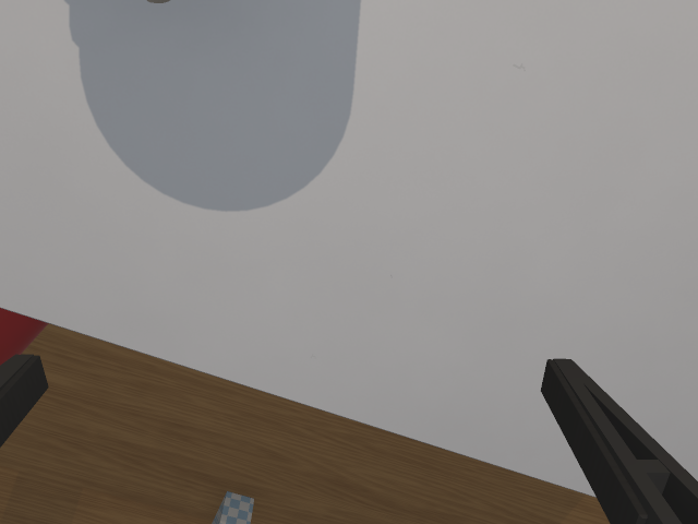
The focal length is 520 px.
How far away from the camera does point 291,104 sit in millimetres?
166

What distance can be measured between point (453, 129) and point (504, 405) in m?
0.121

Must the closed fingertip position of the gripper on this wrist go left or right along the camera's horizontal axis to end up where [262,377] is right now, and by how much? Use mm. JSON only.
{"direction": "left", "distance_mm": 25}

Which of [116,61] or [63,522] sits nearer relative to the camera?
[116,61]

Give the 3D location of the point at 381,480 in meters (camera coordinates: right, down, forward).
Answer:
(0.086, 0.584, 1.392)

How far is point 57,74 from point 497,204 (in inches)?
5.83

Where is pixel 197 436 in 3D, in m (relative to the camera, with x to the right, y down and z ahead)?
(-0.379, 0.436, 1.307)

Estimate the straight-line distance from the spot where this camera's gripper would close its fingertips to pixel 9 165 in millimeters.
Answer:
136

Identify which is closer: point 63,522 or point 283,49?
point 283,49

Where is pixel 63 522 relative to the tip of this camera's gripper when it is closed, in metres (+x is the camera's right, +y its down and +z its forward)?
(-0.773, 0.694, 1.333)

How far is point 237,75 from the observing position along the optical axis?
0.530 ft

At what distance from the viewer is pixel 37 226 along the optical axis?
0.595ft

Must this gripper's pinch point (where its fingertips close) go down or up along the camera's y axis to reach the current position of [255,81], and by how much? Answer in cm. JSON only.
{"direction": "up", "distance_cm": 7.7}

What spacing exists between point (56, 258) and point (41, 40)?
0.073 meters

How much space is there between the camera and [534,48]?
0.525ft

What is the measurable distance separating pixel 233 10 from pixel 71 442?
1.429m

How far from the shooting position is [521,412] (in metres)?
0.224

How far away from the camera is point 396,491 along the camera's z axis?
1.411m

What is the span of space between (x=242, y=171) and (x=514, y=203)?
9.4 cm

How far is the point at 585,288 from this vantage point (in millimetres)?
198

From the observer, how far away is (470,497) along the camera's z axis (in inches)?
56.22

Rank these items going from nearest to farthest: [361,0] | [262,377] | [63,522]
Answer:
[361,0] → [262,377] → [63,522]

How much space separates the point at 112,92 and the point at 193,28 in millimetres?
33

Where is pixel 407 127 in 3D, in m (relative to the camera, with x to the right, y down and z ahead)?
(0.019, -0.044, 0.170)

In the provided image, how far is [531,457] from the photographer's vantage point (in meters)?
0.236

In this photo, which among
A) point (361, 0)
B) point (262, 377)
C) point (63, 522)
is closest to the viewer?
point (361, 0)
